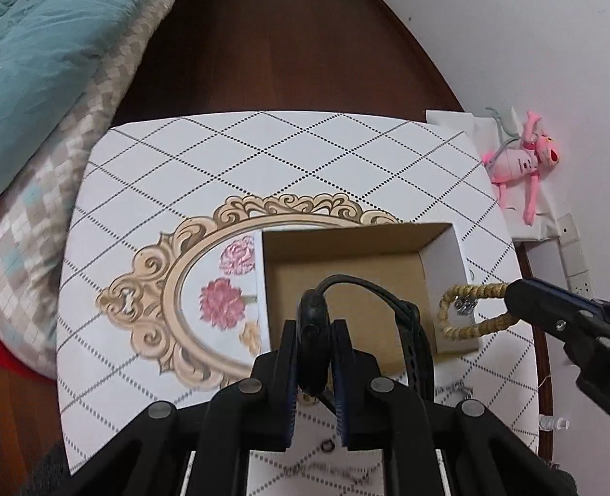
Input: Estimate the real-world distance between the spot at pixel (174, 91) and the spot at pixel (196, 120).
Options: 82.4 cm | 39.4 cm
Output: 82.4 cm
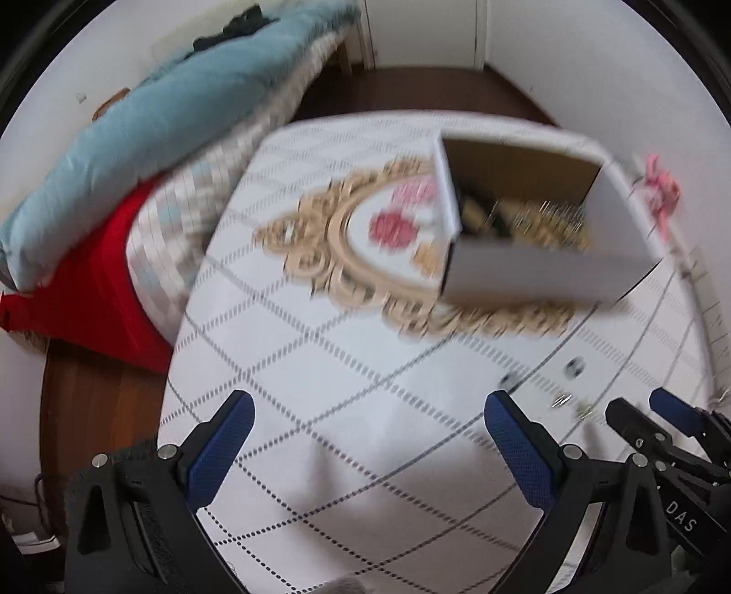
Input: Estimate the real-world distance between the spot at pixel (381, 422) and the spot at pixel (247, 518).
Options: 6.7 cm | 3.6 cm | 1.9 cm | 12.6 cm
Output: 12.6 cm
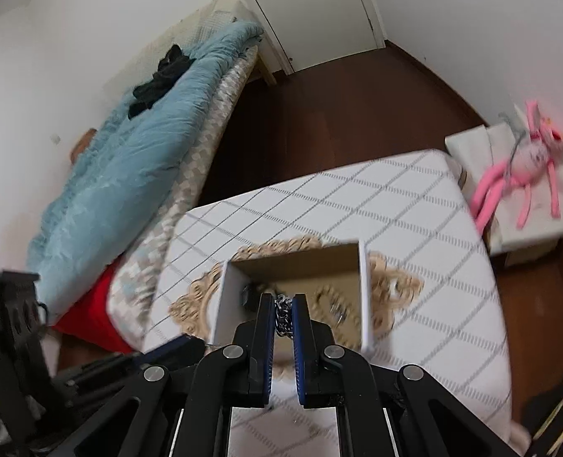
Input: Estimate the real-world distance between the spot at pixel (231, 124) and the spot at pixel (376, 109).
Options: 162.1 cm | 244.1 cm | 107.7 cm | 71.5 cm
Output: 107.7 cm
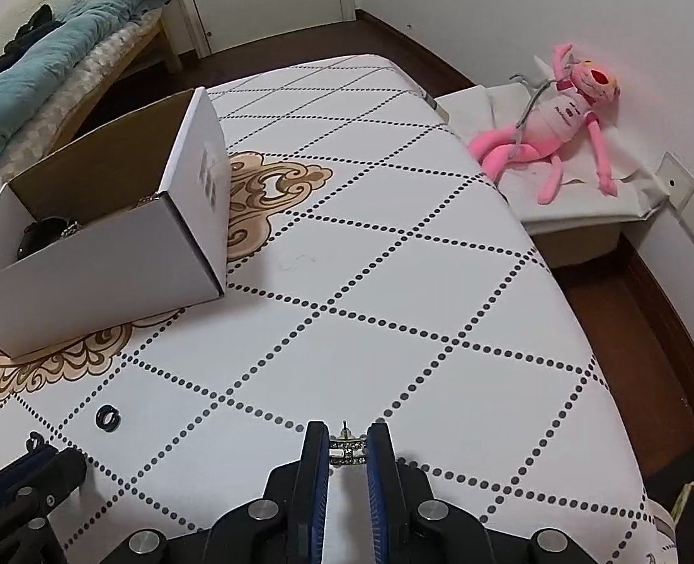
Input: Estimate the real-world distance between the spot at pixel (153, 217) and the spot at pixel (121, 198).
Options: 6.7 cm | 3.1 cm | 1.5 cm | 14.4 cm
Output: 14.4 cm
